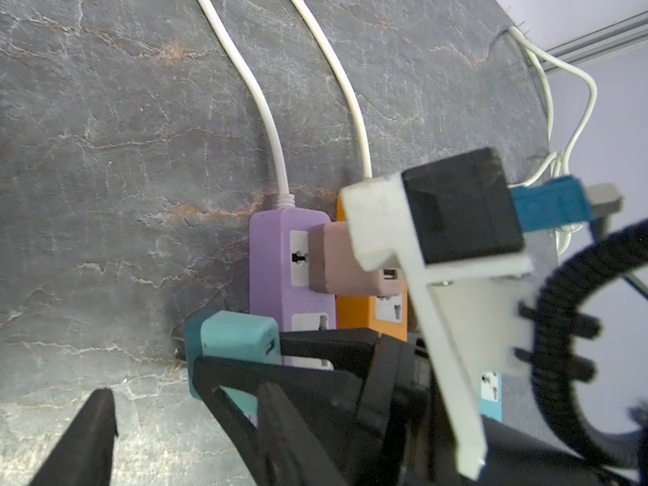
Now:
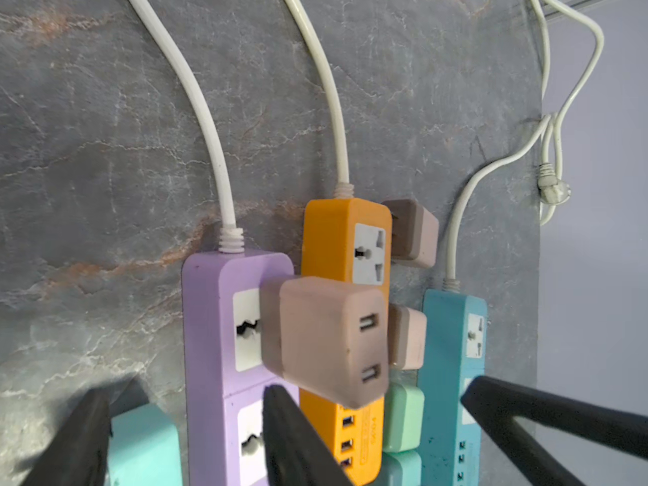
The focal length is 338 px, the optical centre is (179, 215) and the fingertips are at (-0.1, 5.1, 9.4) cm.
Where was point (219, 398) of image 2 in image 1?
[279, 302]
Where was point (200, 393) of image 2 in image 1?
[263, 305]
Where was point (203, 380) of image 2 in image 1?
[265, 295]
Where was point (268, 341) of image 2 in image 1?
[313, 268]
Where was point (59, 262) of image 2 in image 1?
[174, 201]
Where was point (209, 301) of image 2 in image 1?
[272, 236]
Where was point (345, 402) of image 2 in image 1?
[371, 290]
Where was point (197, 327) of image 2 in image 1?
[262, 259]
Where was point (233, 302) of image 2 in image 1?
[290, 236]
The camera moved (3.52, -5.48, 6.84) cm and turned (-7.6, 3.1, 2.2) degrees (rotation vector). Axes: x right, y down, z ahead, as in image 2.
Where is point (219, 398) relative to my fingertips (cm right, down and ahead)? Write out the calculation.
Same point in image 1: (279, 302)
Lens distortion: small
Corrected for the turn = (279, 302) rotated by (7.6, -3.1, -2.2) degrees = (260, 251)
Parallax in y = 251 - 398 = -147 px
Pixels from centre = 251 - 215 = 36 px
Depth = (focal length · move down - pixels from centre · move ahead) / parallax = (338 · (-5.48) - 36 · 6.84) / (-147) = (-1852.24 - 246.24) / (-147) = -2098.48 / (-147) = 14.3 cm
Right of the camera ≈ 1.7 cm
Down from the camera ≈ 7.2 cm
From the fingertips = (right, down, depth) - fingertips = (1.7, 7.2, 14.3) - (-0.1, 5.1, 9.4) = (1.8, 2.1, 4.9) cm
Would closing now pinch that exact spot? no
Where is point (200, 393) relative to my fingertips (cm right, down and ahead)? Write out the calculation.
Same point in image 1: (263, 305)
Lens distortion: small
Corrected for the turn = (263, 305) rotated by (7.6, -3.1, -2.2) degrees = (244, 255)
Parallax in y = 255 - 393 = -138 px
Pixels from centre = 255 - 215 = 40 px
Depth = (focal length · move down - pixels from centre · move ahead) / parallax = (338 · (-5.48) - 40 · 6.84) / (-138) = (-1852.24 - 273.6) / (-138) = -2125.84 / (-138) = 15.4 cm
Right of the camera ≈ 0.9 cm
Down from the camera ≈ 7.6 cm
From the fingertips = (right, down, depth) - fingertips = (0.9, 7.6, 15.4) - (-0.1, 5.1, 9.4) = (1.0, 2.5, 6.0) cm
Would closing now pinch that exact spot? no
